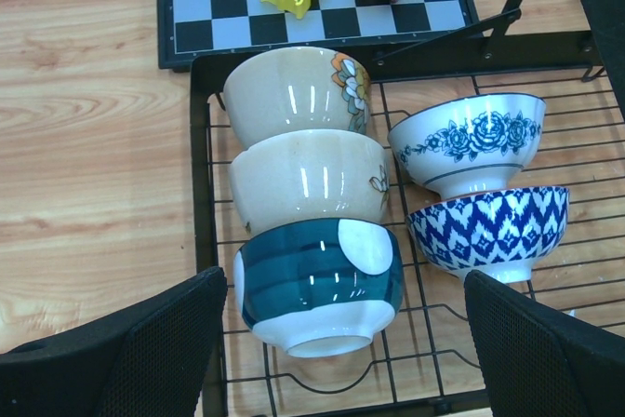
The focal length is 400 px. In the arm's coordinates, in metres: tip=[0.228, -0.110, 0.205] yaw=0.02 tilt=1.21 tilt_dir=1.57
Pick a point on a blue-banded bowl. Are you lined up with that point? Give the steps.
Blue-banded bowl: at (319, 265)
Where the gripper would land if lowered straight down: (335, 307)
Offset right in the picture ≈ -0.010 m
Offset up in the picture ≈ 0.021 m
Picture right, in the arm's axes = (cos(yaw), sin(yaw)) = (cos(0.02), sin(0.02)) = (1.000, 0.020)
Picture up, in the arm's axes = (-sin(yaw), cos(yaw)) = (-0.020, 1.000)
Move = offset right · picture right + offset up · picture up = -0.010 · (1.000, 0.020) + 0.021 · (-0.020, 1.000) = (-0.010, 0.021) m
Goal = tip + move = (0.228, -0.110) + (-0.010, 0.021) = (0.218, -0.089) m
Length of the move = √((-0.010)² + 0.021²) = 0.023 m
Lined up (within 0.02 m)? 0.023 ≥ 0.02, so no
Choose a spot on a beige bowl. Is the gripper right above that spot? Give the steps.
Beige bowl: at (309, 174)
Where the gripper would land if lowered straight down: (335, 307)
Offset right in the picture ≈ -0.018 m
Offset up in the picture ≈ 0.078 m
Picture right, in the arm's axes = (cos(yaw), sin(yaw)) = (cos(0.02), sin(0.02)) = (1.000, 0.020)
Picture up, in the arm's axes = (-sin(yaw), cos(yaw)) = (-0.020, 1.000)
Move = offset right · picture right + offset up · picture up = -0.018 · (1.000, 0.020) + 0.078 · (-0.020, 1.000) = (-0.020, 0.078) m
Goal = tip + move = (0.228, -0.110) + (-0.020, 0.078) = (0.208, -0.032) m
Length of the move = √((-0.020)² + 0.078²) = 0.081 m
Lined up (within 0.02 m)? 0.081 ≥ 0.02, so no
